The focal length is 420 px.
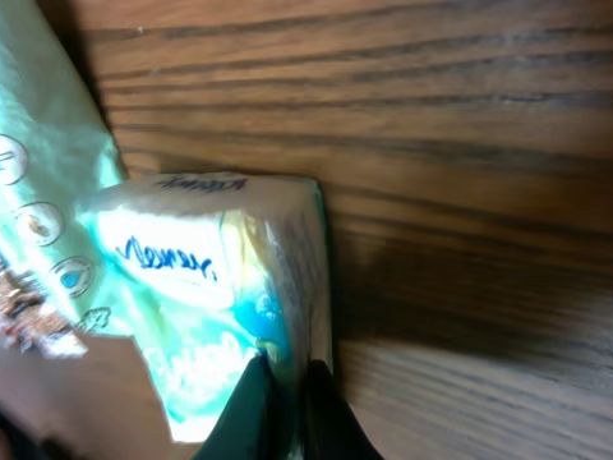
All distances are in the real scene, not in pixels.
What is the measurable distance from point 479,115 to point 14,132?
0.326 ft

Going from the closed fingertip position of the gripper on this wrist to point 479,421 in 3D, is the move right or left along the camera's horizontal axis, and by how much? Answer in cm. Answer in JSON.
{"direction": "right", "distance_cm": 4.0}

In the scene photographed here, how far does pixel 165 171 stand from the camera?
0.112 m

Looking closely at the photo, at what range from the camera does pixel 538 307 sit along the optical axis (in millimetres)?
73

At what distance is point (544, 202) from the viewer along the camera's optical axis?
0.064m

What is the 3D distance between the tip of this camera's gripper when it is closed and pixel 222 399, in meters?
0.023

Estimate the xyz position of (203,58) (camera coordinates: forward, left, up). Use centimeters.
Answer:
(8.6, 2.2, 3.6)

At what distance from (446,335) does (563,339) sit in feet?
0.070

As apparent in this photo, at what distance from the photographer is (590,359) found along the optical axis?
0.236ft

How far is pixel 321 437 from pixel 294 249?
33 mm

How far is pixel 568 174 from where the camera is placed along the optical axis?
61mm

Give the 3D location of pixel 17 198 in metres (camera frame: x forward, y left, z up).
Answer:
(0.102, 0.073, 0.008)

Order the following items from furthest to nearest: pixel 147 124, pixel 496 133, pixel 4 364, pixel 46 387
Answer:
1. pixel 4 364
2. pixel 46 387
3. pixel 147 124
4. pixel 496 133

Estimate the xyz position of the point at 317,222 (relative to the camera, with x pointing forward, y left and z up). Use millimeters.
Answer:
(87, -2, 1)

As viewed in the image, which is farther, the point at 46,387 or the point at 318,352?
the point at 46,387

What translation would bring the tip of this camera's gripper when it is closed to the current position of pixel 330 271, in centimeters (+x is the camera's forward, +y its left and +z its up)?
(0.1, -0.7, 2.5)

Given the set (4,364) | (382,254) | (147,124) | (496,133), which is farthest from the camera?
(4,364)

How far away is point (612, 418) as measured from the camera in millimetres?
75

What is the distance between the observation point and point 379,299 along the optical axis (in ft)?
0.301

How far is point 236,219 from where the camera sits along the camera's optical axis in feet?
0.253

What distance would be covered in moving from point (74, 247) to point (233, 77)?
68 millimetres

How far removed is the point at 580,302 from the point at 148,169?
105 mm

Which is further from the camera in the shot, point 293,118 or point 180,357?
point 180,357

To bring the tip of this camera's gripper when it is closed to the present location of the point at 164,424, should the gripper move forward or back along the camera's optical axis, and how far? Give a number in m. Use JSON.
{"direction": "forward", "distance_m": 0.114}

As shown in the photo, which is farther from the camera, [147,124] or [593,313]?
[147,124]

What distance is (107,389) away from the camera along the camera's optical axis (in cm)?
23.2

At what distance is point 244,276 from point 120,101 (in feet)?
0.206
